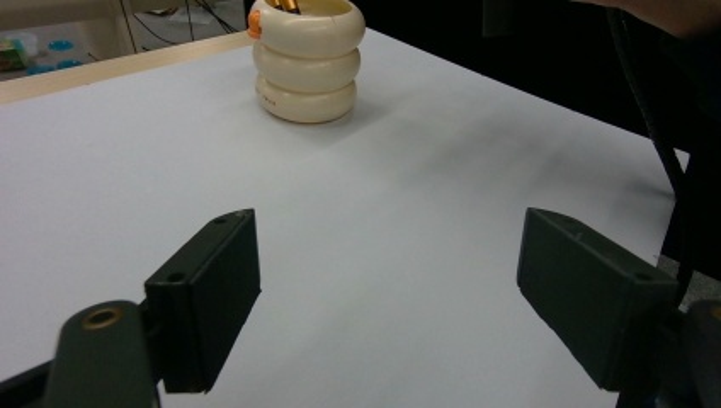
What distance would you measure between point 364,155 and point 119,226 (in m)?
0.199

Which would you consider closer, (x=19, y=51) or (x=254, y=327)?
(x=254, y=327)

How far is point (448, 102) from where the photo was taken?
1.376 ft

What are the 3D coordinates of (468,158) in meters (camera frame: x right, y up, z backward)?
(0.100, 0.042, -0.343)

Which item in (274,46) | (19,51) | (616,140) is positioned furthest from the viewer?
(19,51)

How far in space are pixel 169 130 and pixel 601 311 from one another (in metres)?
0.368

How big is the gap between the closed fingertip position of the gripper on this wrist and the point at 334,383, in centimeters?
11.6

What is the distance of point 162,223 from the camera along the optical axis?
10.30 inches

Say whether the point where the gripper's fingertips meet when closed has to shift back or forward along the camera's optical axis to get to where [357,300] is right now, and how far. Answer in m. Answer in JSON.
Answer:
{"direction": "forward", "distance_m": 0.113}

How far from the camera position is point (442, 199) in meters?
0.299

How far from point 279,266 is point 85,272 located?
0.119m

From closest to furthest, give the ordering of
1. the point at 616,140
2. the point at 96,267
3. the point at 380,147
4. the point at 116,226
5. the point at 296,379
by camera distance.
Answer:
the point at 296,379 < the point at 96,267 < the point at 116,226 < the point at 380,147 < the point at 616,140

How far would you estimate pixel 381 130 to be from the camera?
36.9 centimetres

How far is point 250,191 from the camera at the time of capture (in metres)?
0.293

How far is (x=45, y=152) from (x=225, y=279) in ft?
1.108

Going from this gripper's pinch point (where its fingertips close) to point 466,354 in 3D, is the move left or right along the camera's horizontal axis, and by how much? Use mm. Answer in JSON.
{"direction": "right", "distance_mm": 50}

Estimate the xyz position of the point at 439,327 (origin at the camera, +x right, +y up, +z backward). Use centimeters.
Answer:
(4.6, -7.2, -21.6)

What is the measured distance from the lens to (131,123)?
353 millimetres

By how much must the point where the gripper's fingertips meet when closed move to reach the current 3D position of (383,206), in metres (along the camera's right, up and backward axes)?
(0.008, 0.006, -0.175)

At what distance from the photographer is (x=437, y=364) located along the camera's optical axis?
0.656ft

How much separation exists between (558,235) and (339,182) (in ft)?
0.749

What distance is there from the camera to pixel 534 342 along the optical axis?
213 mm

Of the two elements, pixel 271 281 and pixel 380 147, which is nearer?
pixel 271 281

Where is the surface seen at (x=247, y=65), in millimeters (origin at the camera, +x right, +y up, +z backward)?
(-141, 174, -460)

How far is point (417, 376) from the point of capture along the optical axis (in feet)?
0.639

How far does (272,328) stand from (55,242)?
16.4cm

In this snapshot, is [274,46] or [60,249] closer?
[60,249]
